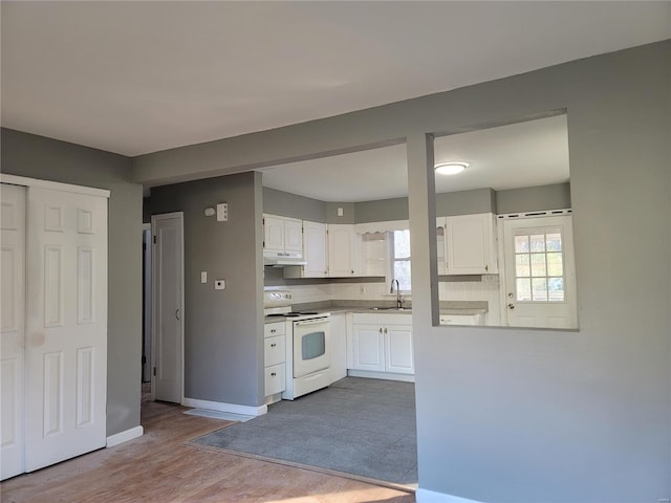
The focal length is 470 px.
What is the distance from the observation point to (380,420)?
4262 millimetres

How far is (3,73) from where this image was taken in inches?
93.2

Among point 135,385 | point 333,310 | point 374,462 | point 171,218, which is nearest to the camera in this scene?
point 374,462

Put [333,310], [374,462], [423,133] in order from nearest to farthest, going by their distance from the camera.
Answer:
[423,133], [374,462], [333,310]

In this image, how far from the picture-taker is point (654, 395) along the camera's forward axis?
2.15m

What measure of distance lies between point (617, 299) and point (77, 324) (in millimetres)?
3555

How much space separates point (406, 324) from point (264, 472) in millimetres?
3001

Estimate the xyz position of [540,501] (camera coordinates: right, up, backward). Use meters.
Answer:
(1.04, -1.27, -2.38)

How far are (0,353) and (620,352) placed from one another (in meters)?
3.67

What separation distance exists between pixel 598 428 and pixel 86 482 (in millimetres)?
3072

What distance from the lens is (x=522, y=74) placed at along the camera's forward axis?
8.18 ft

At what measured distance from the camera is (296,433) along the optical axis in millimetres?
3951

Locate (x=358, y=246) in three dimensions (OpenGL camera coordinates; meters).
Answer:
(0.32, 0.07, -6.70)

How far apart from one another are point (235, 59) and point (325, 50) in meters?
0.44

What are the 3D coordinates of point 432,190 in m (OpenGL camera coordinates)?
(0.59, 0.37, -2.83)

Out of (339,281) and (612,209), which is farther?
(339,281)

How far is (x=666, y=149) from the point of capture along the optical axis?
85.3 inches

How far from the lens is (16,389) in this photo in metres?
3.16

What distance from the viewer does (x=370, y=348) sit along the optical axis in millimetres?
6000

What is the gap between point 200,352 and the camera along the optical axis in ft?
15.8

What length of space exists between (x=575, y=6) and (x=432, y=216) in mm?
1266

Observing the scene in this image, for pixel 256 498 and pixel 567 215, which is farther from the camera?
pixel 567 215
